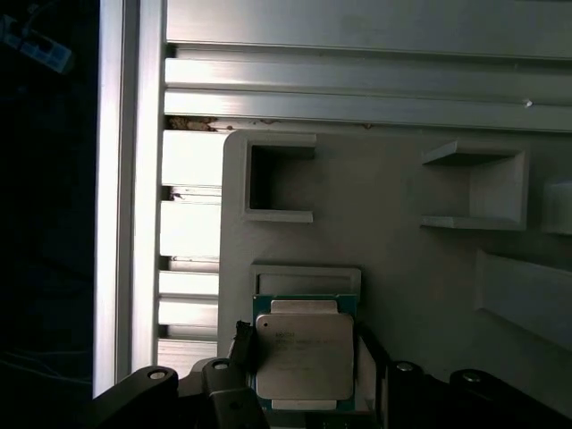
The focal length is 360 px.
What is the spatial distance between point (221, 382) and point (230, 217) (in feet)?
0.35

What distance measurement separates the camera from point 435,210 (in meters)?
0.19

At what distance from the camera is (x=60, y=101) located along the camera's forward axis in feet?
3.36

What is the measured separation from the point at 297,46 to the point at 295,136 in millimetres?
74

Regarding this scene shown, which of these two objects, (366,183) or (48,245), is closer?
(366,183)

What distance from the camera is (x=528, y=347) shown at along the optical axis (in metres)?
0.19

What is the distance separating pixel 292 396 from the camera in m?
0.15

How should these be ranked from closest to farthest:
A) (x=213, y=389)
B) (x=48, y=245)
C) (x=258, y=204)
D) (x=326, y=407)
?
(x=213, y=389), (x=326, y=407), (x=258, y=204), (x=48, y=245)

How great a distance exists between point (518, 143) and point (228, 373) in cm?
19.6

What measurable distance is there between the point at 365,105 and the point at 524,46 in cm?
9.3

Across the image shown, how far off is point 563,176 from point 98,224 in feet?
0.85

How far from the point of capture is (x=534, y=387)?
19.5cm

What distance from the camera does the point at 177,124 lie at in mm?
202

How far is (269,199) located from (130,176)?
8.1 cm

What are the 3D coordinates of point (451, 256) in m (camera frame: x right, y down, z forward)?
(0.091, 0.020, 0.192)

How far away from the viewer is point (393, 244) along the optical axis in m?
0.19

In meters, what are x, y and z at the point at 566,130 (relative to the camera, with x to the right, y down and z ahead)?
(0.158, -0.051, 0.196)

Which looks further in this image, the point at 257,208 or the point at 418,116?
the point at 418,116

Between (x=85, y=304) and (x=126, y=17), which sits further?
(x=85, y=304)

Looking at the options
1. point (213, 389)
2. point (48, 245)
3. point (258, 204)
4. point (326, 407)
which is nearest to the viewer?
point (213, 389)

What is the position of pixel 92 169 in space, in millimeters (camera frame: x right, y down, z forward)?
(-562, -152, 1031)

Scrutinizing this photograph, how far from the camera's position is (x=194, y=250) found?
201mm

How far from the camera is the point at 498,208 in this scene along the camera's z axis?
0.17m
